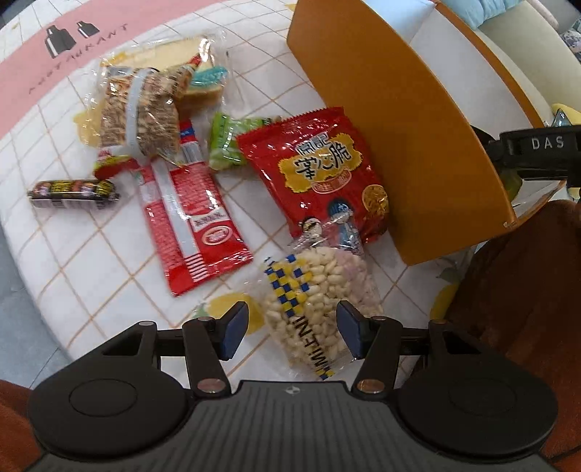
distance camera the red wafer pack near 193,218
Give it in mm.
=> approximately 180 mm
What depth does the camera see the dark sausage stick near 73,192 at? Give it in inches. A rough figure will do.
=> approximately 6 in
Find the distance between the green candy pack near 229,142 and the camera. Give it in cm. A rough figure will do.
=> approximately 18 cm
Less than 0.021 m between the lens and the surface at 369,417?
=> no
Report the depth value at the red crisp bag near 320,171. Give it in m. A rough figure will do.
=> approximately 0.19 m
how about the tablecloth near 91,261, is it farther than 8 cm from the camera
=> yes
